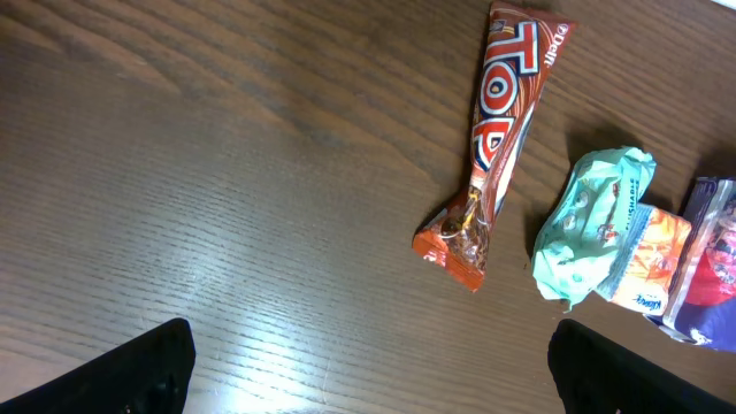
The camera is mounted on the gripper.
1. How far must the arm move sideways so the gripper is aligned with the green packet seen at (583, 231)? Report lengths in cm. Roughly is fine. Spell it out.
right by fourteen centimetres
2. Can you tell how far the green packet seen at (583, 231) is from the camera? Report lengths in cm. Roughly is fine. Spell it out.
twenty-four centimetres
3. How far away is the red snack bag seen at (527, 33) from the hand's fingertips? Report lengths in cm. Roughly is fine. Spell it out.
twenty centimetres
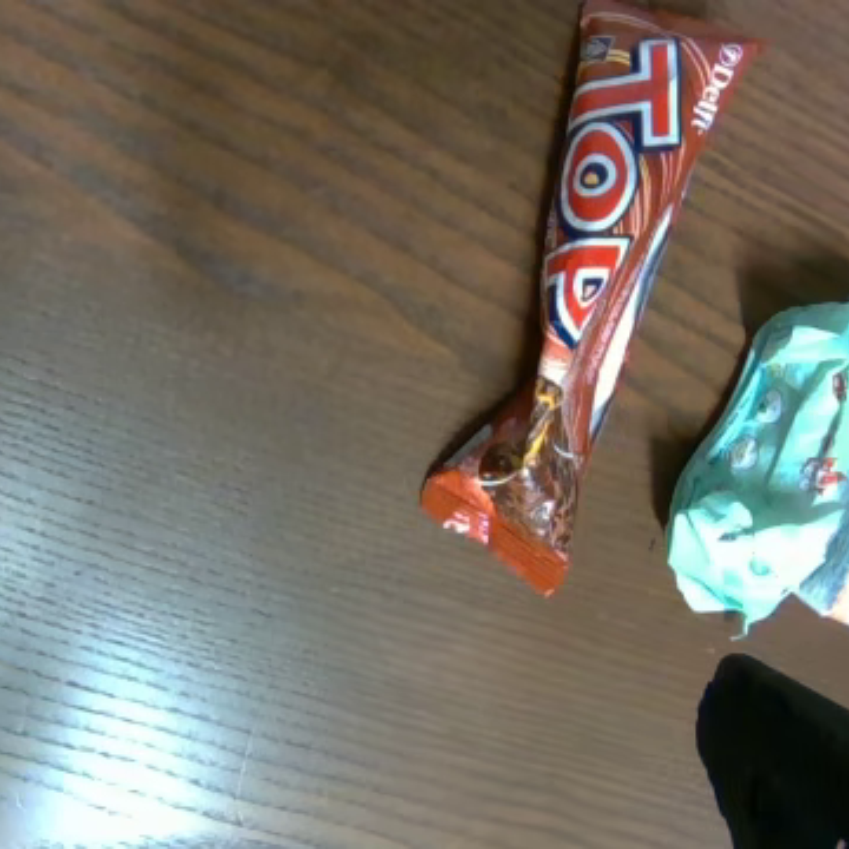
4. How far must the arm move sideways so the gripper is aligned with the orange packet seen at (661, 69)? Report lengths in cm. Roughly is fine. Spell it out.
right by nine centimetres
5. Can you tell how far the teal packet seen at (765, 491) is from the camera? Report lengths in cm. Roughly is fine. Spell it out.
twenty-four centimetres
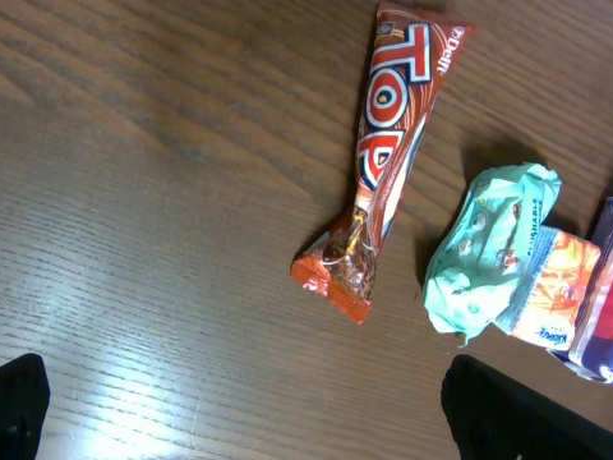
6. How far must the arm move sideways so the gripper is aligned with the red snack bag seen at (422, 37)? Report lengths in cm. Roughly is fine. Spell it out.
right by nine centimetres
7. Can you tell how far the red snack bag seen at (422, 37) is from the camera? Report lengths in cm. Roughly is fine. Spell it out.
twenty-one centimetres
